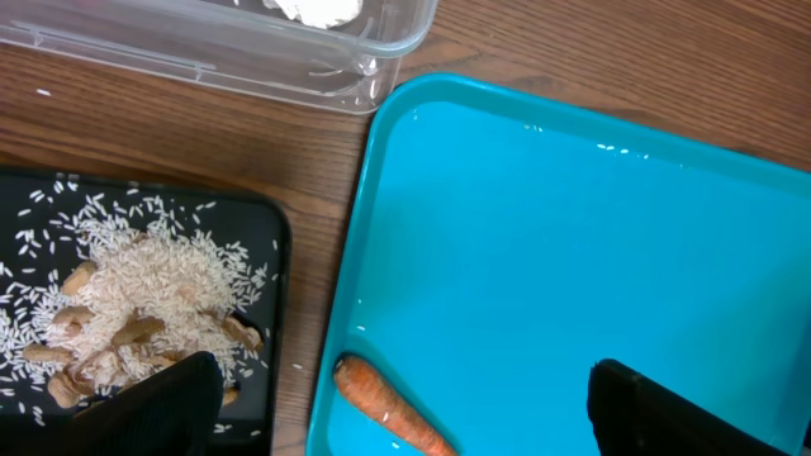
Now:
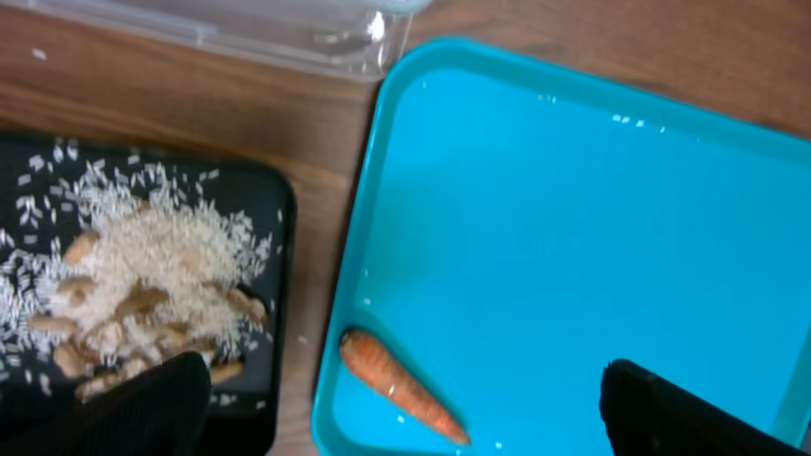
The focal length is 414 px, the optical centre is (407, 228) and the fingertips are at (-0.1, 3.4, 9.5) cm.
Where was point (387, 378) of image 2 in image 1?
[381, 404]
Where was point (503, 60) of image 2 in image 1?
[491, 92]
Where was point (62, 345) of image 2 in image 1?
[57, 375]
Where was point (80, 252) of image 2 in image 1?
[77, 283]
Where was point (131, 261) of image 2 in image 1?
[127, 291]
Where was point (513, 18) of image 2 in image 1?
[501, 51]
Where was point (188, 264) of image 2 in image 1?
[184, 293]
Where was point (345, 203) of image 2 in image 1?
[339, 231]
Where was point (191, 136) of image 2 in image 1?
[189, 167]
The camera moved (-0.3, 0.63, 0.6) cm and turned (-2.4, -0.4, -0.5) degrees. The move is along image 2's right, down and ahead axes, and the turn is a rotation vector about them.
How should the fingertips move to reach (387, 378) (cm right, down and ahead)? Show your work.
Match in image 1: (381, 404)
Lens distortion: small
With the camera's turn undone = (381, 404) rotated by (2.4, 0.4, 0.5) degrees = (383, 384)
Shift in y = 384 - 378 = 6 px, too small to triangulate
Depth by eye: about 26.5 cm
Right of the camera = (x - centre x) * depth / focal length = (387 - 407) * 26.5 / 414 = -1.3 cm
Down from the camera = (y - centre y) * depth / focal length = (378 - 228) * 26.5 / 414 = 9.6 cm
Offset = (right, down, depth) - fingertips = (-1.3, 9.6, 26.5) - (-0.1, 3.4, 9.5) = (-1.2, 6.2, 17.0) cm
Between the fingers? no
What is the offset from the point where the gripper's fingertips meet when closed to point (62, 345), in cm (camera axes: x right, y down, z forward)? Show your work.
Match in image 1: (57, 375)
Lens distortion: small
With the camera's turn undone = (57, 375) rotated by (2.4, 0.4, 0.5) degrees = (65, 352)
Shift in y = 352 - 345 = 7 px, too small to triangulate
Depth by eye: about 24.9 cm
Right of the camera: about -21.1 cm
Down from the camera: about 7.1 cm
Offset = (right, down, depth) - fingertips = (-21.1, 7.1, 24.9) - (-0.1, 3.4, 9.5) = (-21.0, 3.7, 15.4) cm
Between the fingers? no
